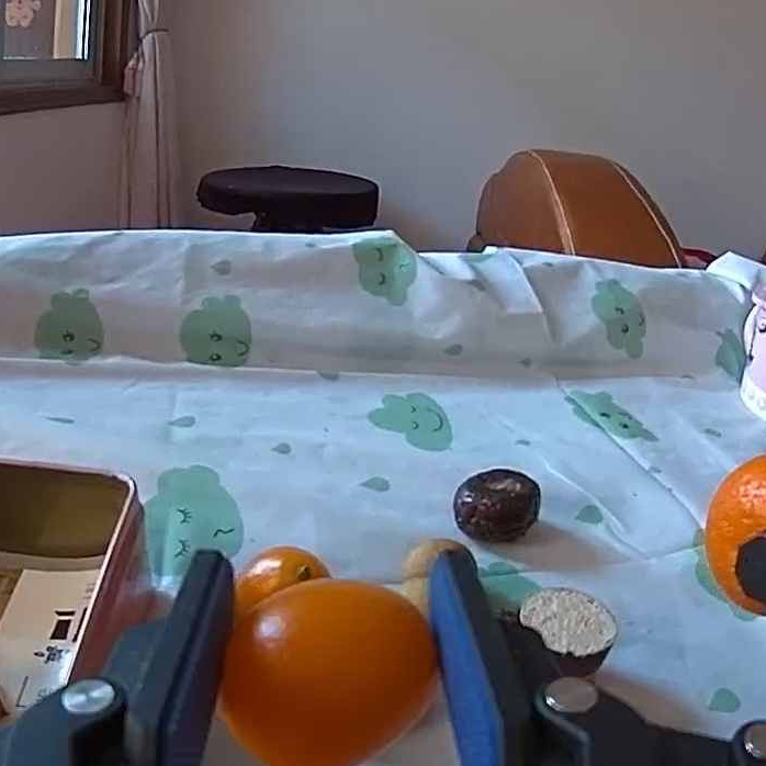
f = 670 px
open gripper how much for the dark round fruit at 492,503? Answer in a sentence. The width of the dark round fruit at 492,503 is 36 mm.
From the dark round fruit at 492,503, how far is the small smooth orange fruit at 327,672? Answer in a sentence. The dark round fruit at 492,503 and the small smooth orange fruit at 327,672 are 180 mm apart.
